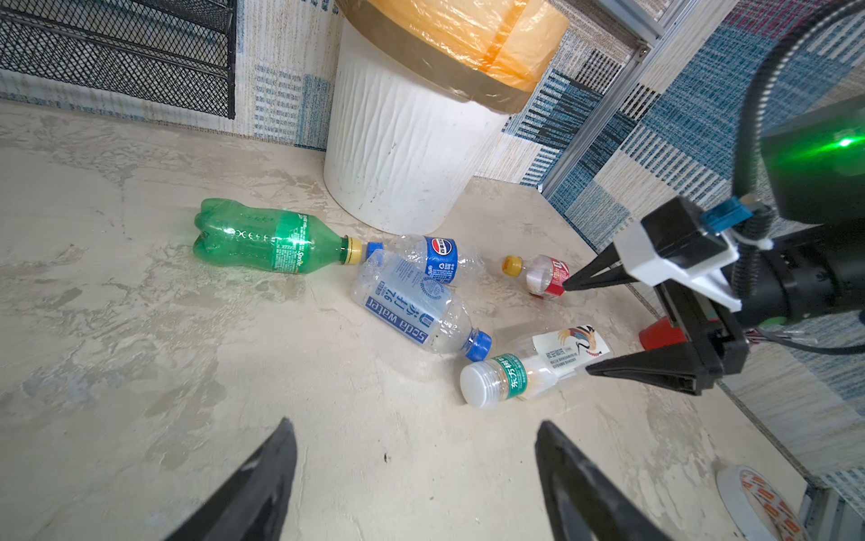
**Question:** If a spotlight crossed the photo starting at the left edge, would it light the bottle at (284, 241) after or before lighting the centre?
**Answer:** Before

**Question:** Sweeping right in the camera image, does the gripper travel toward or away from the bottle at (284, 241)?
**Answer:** Away from

